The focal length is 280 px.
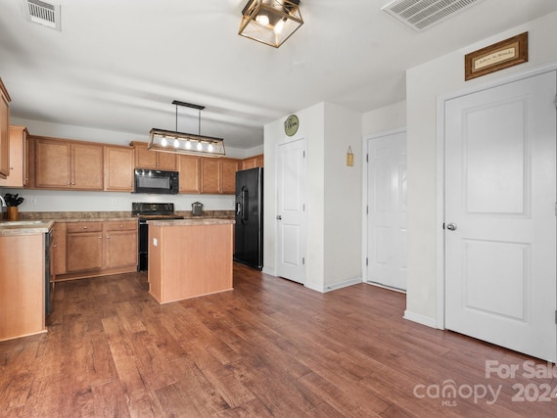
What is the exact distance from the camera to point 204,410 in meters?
1.54

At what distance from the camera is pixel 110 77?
297cm

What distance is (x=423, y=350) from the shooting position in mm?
2232

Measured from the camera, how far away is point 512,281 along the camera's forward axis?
2246 mm

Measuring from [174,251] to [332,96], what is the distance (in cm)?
271

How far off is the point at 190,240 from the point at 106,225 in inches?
78.3

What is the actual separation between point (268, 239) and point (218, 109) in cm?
215

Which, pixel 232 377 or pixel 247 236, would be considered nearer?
pixel 232 377

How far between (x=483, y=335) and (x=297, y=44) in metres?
2.90

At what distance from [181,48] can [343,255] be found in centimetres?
310

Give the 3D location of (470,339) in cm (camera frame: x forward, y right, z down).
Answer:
(244, 164, 112)

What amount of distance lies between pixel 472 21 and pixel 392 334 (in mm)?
2581

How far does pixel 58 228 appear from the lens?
4.05 m

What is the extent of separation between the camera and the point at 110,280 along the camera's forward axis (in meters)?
4.22

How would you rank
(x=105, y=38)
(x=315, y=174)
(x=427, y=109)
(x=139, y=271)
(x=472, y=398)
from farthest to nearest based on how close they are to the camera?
(x=139, y=271) → (x=315, y=174) → (x=427, y=109) → (x=105, y=38) → (x=472, y=398)

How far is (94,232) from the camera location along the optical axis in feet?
14.3

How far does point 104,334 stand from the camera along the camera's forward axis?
8.00 ft

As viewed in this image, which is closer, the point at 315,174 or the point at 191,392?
the point at 191,392

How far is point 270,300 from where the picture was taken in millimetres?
3376

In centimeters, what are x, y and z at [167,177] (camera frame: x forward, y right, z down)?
(536, -213, -60)

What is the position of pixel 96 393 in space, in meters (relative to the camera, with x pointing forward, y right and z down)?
(1.67, -1.09, 1.10)

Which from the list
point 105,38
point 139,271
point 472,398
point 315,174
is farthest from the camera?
point 139,271

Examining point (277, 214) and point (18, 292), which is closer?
point (18, 292)
